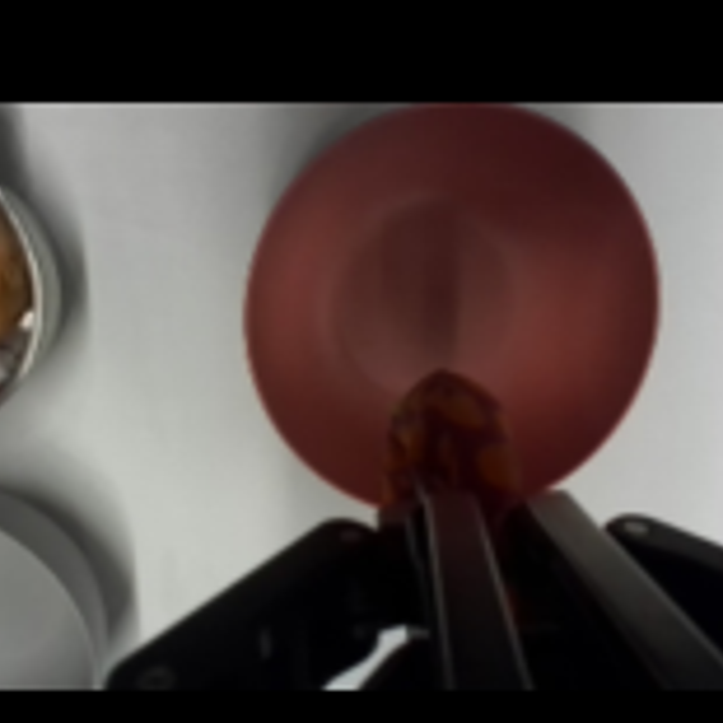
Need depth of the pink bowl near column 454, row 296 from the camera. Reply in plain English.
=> Seen from the camera, the pink bowl near column 454, row 296 lies at a depth of 29.6 centimetres.
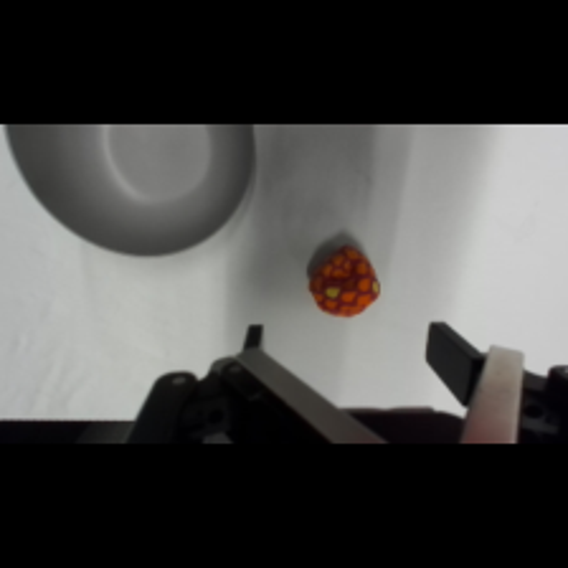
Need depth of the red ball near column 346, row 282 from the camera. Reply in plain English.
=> Seen from the camera, the red ball near column 346, row 282 lies at a depth of 27.1 centimetres.
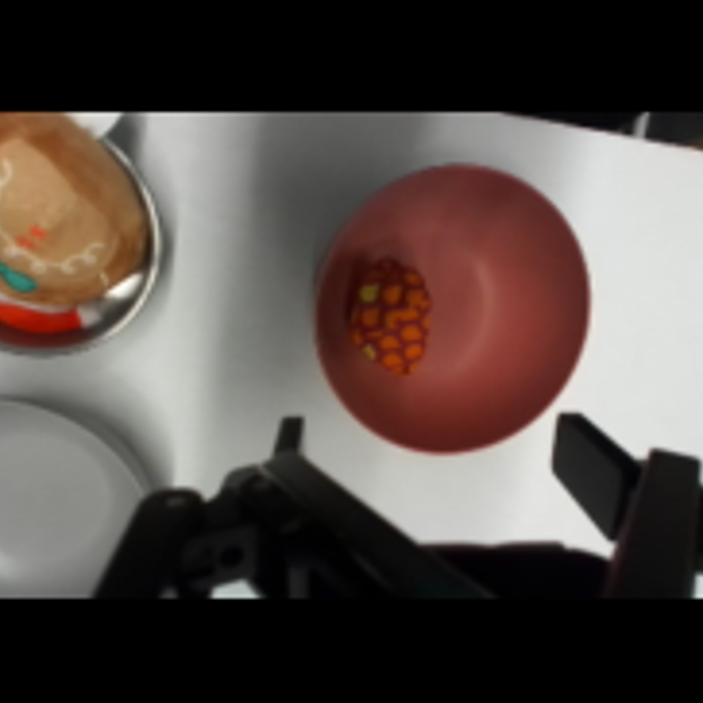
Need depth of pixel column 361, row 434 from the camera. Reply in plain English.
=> Seen from the camera, pixel column 361, row 434 lies at a depth of 34.7 centimetres.
